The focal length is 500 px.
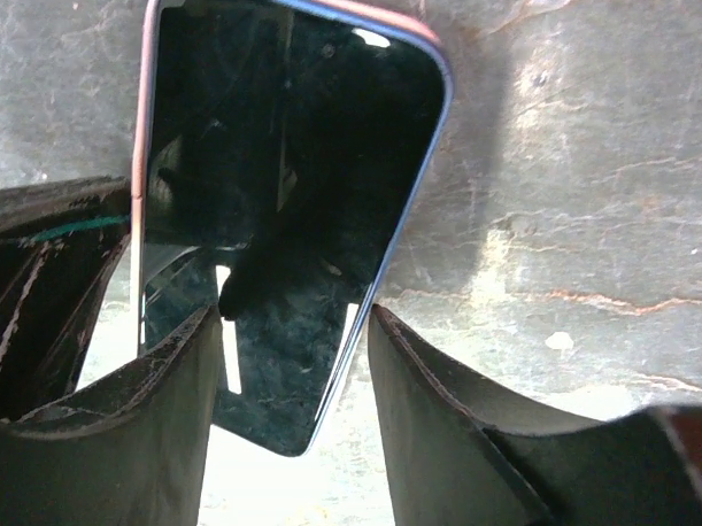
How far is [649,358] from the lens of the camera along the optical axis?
0.156 m

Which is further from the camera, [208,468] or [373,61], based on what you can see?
[208,468]

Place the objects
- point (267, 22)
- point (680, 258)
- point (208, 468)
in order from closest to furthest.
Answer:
point (267, 22), point (680, 258), point (208, 468)

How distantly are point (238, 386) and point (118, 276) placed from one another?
0.058m

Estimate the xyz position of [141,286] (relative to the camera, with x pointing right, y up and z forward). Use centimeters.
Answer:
(-7.0, -0.8, 15.9)

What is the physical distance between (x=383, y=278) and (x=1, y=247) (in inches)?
4.04

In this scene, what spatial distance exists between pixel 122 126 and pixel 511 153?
0.366 feet

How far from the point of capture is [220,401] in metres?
0.177

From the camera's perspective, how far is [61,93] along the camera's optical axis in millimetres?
140

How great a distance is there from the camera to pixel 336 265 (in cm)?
14.7

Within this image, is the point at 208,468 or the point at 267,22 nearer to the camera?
the point at 267,22

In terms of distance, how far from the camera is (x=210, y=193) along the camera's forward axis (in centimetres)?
14.0

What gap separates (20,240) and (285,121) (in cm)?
7.1

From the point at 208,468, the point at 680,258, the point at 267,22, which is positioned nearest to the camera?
the point at 267,22

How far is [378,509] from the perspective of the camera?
0.688ft

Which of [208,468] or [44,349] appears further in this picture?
[208,468]

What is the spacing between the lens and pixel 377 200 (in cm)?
13.6

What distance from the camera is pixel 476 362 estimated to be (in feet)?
0.544

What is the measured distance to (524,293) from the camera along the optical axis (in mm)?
151

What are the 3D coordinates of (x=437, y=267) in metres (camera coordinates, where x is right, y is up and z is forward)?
(0.025, -0.001, 0.151)

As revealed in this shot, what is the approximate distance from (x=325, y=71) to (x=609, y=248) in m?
0.090

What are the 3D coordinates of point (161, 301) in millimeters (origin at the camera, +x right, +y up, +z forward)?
(-64, -13, 161)
